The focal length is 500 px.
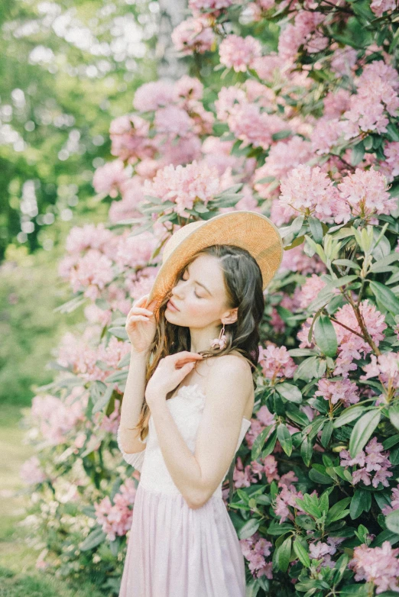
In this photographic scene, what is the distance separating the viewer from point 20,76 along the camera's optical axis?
7375 mm

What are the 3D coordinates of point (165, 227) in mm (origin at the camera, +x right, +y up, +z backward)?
(-163, 339, -2373)

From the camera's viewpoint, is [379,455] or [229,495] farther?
[229,495]

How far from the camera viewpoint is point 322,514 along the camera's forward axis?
64.1 inches

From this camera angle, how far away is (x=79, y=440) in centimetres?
285

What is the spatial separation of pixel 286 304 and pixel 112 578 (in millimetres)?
1683

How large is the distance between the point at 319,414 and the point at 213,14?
2.27 m

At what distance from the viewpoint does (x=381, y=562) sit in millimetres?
1236

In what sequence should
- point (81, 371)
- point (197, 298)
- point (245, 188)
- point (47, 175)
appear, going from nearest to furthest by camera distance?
point (197, 298) → point (81, 371) → point (245, 188) → point (47, 175)

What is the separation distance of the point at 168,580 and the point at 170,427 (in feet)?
1.61

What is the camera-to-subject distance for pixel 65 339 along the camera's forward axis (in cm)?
275

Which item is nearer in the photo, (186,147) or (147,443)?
(147,443)

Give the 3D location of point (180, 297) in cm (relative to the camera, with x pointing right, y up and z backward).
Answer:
(-6, 0, -154)

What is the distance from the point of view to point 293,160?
254 centimetres

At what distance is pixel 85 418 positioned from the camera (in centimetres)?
286

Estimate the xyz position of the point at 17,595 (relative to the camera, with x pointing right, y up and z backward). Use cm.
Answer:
(-85, -139, -232)

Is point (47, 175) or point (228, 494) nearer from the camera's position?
point (228, 494)

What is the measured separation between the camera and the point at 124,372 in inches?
82.0

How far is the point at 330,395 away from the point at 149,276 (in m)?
1.20

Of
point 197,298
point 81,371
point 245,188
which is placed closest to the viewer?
point 197,298

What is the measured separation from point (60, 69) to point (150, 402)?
833 cm

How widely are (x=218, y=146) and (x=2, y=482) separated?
3250mm

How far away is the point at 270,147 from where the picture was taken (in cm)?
293
